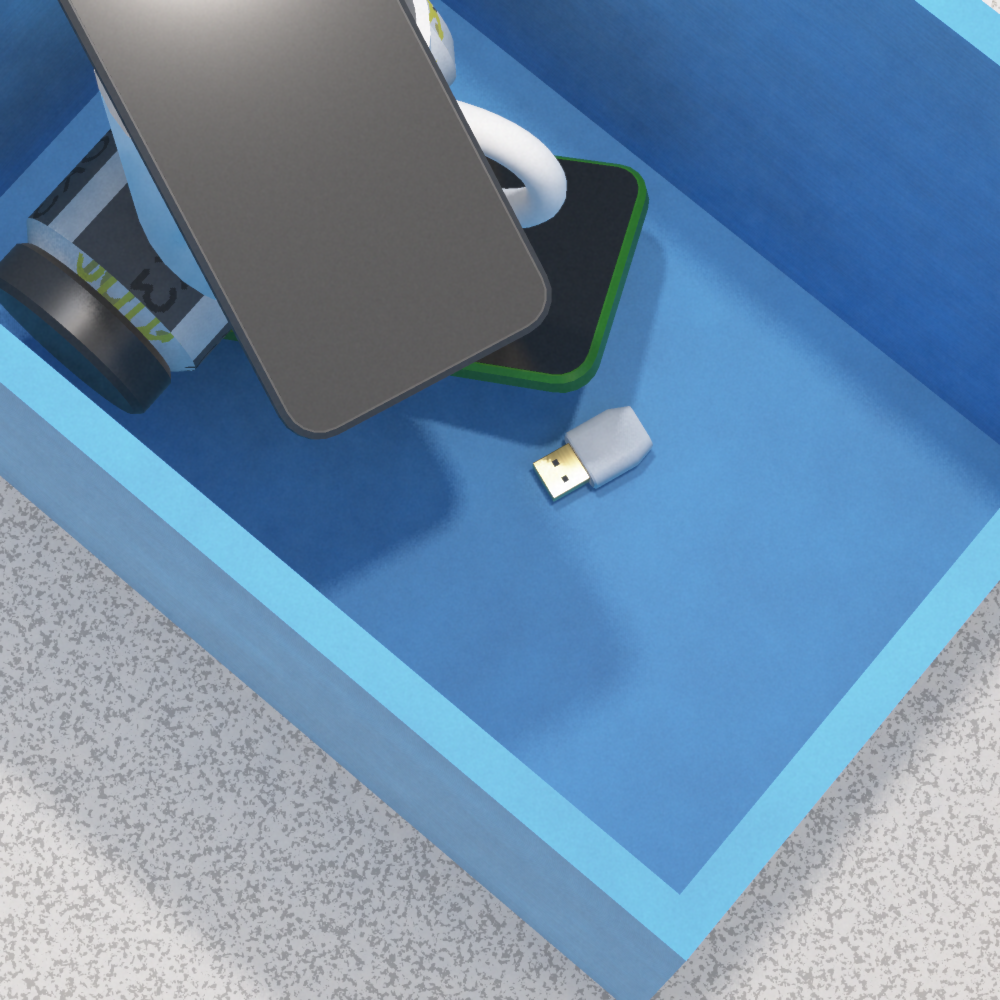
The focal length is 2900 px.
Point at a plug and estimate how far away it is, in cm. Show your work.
Pixel: (595, 452)
Endpoints: (542, 482), (641, 426)
Apparent span = sqrt((641 - 542)^2 + (482 - 426)^2) = 114 px
Actual span ≈ 3.2 cm
Distance = focal length * actual span / apparent span = 2900 * 3.2 / 114 = 81.4 cm
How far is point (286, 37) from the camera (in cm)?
66.2
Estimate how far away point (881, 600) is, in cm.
81.9
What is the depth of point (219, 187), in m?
0.660
